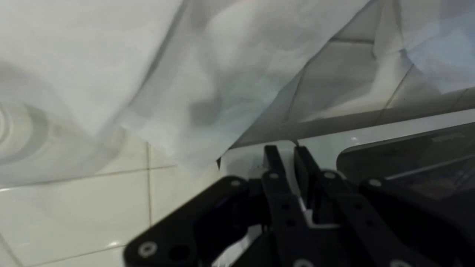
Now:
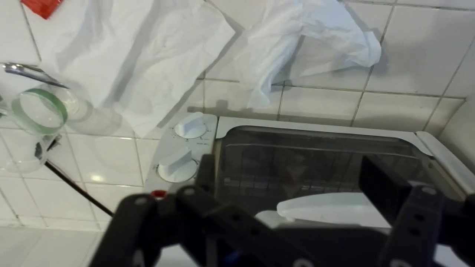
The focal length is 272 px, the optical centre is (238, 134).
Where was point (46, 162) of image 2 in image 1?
out of view
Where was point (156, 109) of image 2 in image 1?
[229, 117]
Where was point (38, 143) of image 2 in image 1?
out of view
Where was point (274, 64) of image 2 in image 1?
out of view
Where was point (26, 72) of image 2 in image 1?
out of view
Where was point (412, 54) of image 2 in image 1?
out of view
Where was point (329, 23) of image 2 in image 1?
out of view
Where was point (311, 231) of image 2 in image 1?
on the gripper
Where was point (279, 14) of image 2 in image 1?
out of view
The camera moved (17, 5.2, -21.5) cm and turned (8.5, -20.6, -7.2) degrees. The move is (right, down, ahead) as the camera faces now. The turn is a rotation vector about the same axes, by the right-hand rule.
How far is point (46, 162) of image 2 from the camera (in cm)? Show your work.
Match in image 1: out of view, so can't triangulate
Estimated depth ≈ 47.2 cm
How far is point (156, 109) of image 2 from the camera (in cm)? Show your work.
Match in image 1: (229, 117)
Lens distortion: small
Without the rotation = (229, 117) rotated by (-8.5, 20.6, 7.2) degrees = (330, 163)
Shift in x = 330 − 156 = 174 px
Pixels from centre = 330 − 238 = 92 px
Depth = (focal length × move right − pixels from centre × move ahead) / shift = (272 × 17 − 92 × (-21.5)) / 174 = (4624 − (-1978)) / 174 = 6602 / 174 = 37.9 cm
